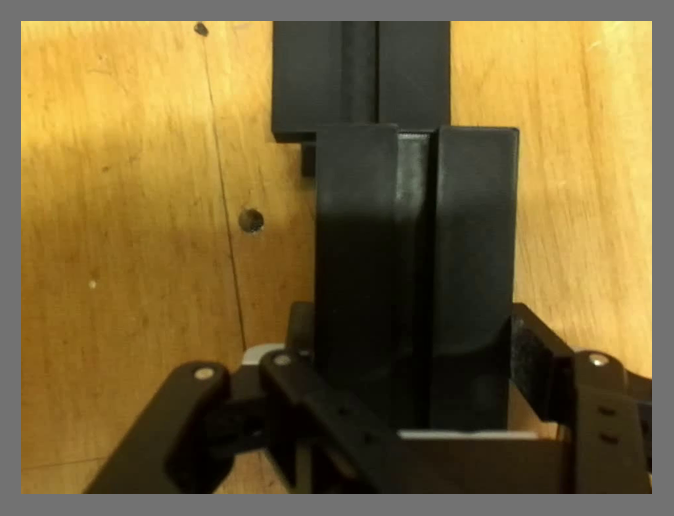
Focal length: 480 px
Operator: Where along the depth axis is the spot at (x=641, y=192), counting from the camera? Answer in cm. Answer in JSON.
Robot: {"estimate_cm": 18.7}
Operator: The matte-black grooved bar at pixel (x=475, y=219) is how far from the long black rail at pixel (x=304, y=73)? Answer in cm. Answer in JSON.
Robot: {"estimate_cm": 8.3}
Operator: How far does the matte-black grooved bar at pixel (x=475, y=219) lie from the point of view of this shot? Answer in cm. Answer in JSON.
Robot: {"estimate_cm": 15.3}
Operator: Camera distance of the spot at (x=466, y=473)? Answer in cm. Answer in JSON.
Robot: {"estimate_cm": 8.7}
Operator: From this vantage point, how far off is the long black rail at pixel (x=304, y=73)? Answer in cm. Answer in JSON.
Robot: {"estimate_cm": 17.8}
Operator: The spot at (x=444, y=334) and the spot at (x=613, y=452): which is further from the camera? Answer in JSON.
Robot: {"estimate": "spot at (x=444, y=334)"}
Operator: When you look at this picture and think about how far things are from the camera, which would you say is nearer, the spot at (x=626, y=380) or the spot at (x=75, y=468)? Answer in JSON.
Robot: {"estimate": "spot at (x=626, y=380)"}
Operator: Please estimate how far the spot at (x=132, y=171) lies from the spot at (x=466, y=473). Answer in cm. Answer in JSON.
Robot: {"estimate_cm": 15.8}
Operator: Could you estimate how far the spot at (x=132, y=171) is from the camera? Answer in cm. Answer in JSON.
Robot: {"estimate_cm": 18.3}
